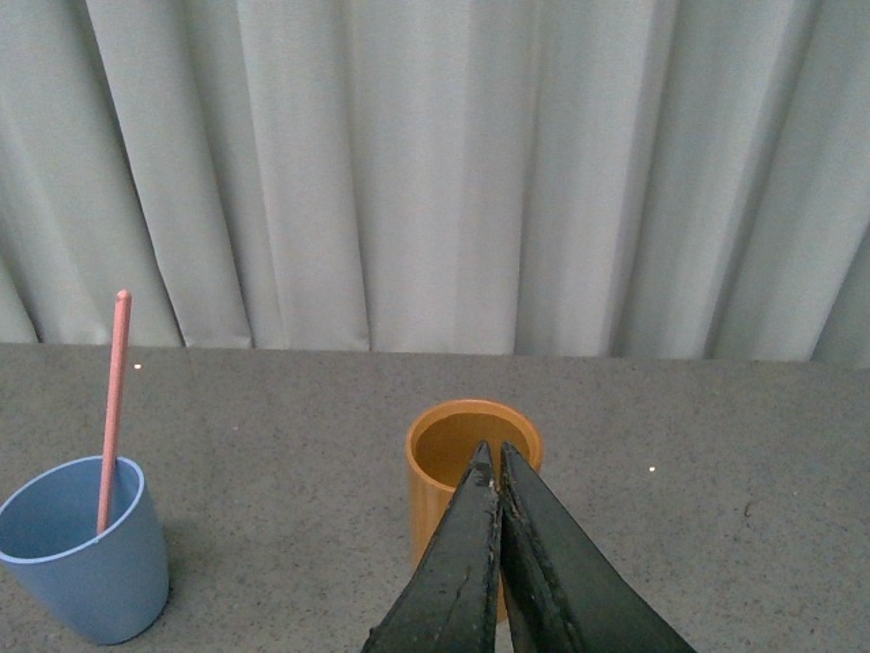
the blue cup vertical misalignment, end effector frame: down: 20.9 cm
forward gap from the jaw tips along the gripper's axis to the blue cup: 11.7 cm
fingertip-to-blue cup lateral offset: left: 19.8 cm
